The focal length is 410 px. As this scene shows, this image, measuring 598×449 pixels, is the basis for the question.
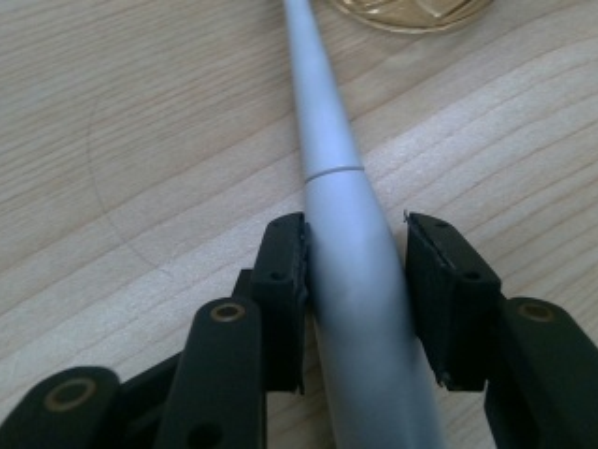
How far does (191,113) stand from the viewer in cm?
12.1

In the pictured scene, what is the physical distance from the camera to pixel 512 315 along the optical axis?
6.6cm

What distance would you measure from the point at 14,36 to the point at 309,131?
0.334ft

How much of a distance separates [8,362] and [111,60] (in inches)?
3.54

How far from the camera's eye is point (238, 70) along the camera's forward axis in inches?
4.84

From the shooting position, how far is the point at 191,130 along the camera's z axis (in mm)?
120

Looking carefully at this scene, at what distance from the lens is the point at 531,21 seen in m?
0.123

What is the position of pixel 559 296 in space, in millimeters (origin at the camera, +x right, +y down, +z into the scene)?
(72, 20, 109)

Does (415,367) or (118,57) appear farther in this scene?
(118,57)

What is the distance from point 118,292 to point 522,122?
0.126 m

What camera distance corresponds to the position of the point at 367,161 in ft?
0.385

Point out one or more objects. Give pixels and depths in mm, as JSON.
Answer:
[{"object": "grey toothbrush handle", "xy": [357, 309], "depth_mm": 83}]

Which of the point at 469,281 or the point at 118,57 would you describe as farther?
the point at 118,57

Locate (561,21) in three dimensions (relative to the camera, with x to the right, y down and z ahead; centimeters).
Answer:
(8.2, -6.4, 12.3)

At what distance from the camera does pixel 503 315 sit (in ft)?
0.220

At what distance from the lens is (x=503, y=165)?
116 millimetres

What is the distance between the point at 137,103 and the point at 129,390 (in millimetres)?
88
